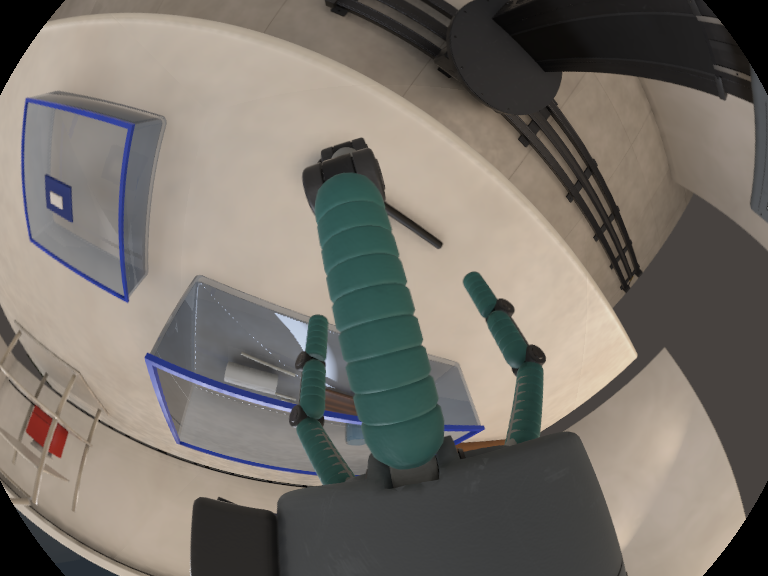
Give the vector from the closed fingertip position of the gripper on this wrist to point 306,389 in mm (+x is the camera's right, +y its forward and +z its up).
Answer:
(-47, -30, -80)

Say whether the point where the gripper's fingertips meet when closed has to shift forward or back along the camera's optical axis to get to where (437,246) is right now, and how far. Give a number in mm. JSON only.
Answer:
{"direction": "forward", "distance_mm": 114}

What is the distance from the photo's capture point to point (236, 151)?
20.0 cm

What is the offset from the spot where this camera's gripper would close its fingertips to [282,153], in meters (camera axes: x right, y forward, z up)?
(-0.096, 0.037, 0.111)

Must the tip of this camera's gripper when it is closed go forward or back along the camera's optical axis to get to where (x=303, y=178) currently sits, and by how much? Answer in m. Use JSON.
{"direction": "back", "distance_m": 0.120}

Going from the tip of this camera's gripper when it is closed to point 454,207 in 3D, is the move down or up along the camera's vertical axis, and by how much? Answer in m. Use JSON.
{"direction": "up", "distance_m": 0.072}

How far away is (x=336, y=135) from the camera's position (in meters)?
0.210

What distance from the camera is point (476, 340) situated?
428mm

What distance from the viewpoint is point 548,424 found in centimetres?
103.0

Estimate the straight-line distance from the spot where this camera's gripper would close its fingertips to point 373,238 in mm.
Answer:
128

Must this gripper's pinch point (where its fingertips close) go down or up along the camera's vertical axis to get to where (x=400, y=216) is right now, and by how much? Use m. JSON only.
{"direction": "up", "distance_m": 0.056}

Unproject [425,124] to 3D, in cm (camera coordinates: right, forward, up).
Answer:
(4.0, 21.2, 15.7)

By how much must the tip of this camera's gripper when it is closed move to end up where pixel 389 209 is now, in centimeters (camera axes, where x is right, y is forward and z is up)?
(0.6, 8.0, 6.2)

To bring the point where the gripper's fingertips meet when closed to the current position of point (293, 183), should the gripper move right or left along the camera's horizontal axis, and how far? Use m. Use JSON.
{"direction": "left", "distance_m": 0.089}

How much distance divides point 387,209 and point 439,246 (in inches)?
3.00

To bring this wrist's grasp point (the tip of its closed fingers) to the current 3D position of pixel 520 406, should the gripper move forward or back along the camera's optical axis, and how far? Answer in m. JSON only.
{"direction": "back", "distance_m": 0.075}

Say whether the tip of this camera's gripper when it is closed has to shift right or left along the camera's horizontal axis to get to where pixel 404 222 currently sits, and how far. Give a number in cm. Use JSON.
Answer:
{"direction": "right", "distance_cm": 2.2}

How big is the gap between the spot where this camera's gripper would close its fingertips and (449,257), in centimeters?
16.1
